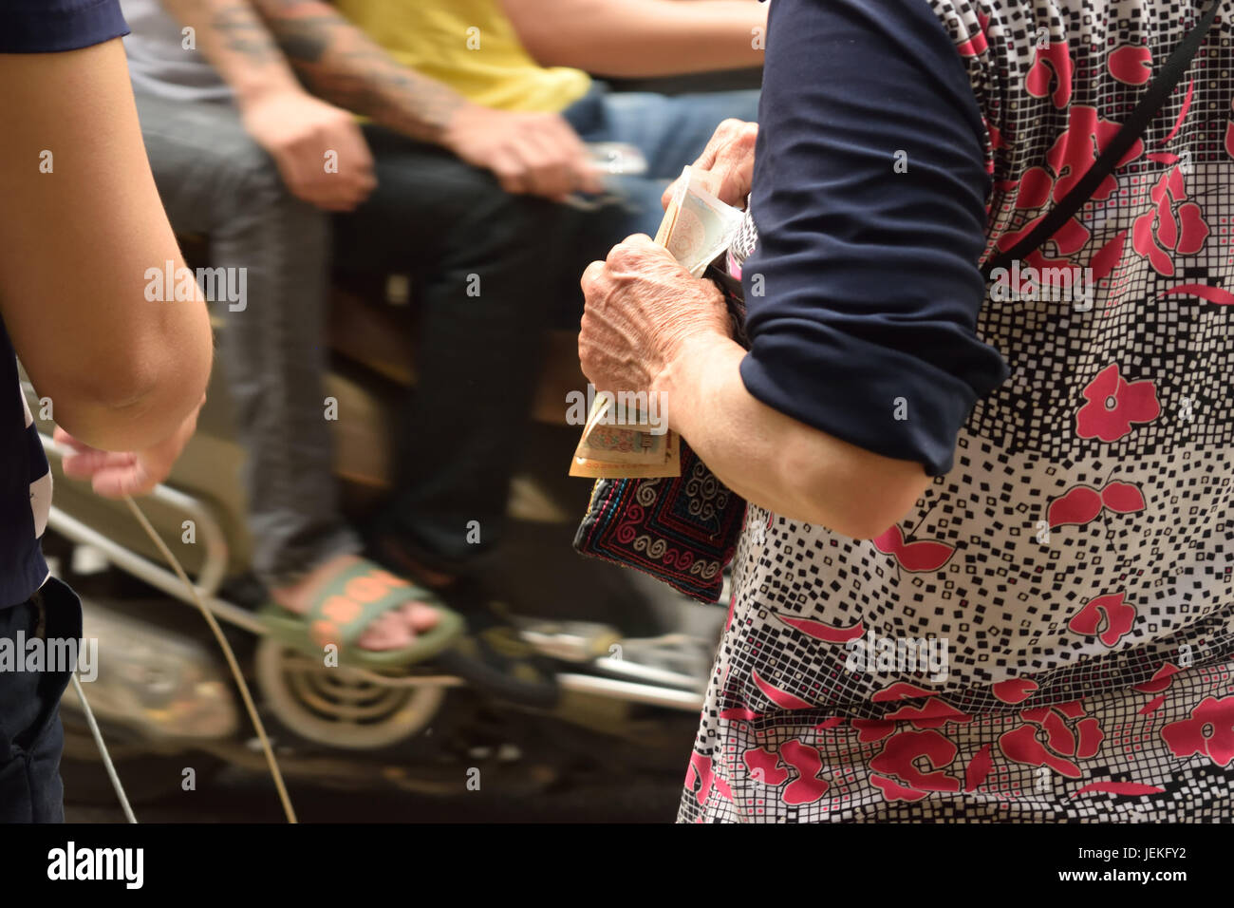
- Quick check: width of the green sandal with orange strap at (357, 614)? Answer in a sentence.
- The width of the green sandal with orange strap at (357, 614) is 0.11 m.
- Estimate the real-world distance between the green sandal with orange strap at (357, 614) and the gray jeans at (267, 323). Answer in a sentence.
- distance from the green sandal with orange strap at (357, 614) to the gray jeans at (267, 323) is roughly 0.32 m
